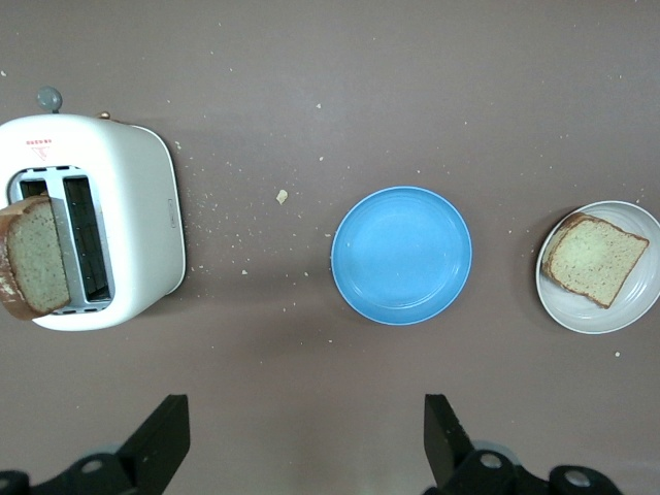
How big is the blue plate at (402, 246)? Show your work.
True size ~ 19.9 cm
Opposite edges: (331, 255), (470, 255)
Size in the image = 470 - 331 = 139 px
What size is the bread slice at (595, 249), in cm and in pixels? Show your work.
True size ~ 10.7 cm
Opposite edges: (574, 292), (609, 222)
Size in the image = sqrt((609 - 574)**2 + (292 - 222)**2) = 78 px
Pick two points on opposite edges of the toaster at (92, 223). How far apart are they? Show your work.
True size ~ 21.3 cm
Opposite edges: (77, 115), (107, 326)
Size in the image = sqrt((107 - 77)**2 + (326 - 115)**2) = 213 px
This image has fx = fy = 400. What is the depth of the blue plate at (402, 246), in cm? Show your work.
Depth = focal length * true size / size in the image = 400 * 19.9 / 139 = 57.3 cm
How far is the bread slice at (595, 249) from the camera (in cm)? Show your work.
Depth = focal length * true size / size in the image = 400 * 10.7 / 78 = 54.9 cm
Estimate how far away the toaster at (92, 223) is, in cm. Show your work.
Depth = focal length * true size / size in the image = 400 * 21.3 / 213 = 40.0 cm
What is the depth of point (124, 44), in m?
0.519
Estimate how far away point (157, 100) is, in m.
0.532
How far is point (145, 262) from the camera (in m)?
0.434
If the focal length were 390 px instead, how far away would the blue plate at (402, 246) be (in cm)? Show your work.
Depth = focal length * true size / size in the image = 390 * 19.9 / 139 = 55.8 cm
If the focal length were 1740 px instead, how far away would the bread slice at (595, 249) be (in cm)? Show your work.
Depth = focal length * true size / size in the image = 1740 * 10.7 / 78 = 238.7 cm
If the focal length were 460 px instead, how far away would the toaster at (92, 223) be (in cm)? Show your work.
Depth = focal length * true size / size in the image = 460 * 21.3 / 213 = 46.0 cm
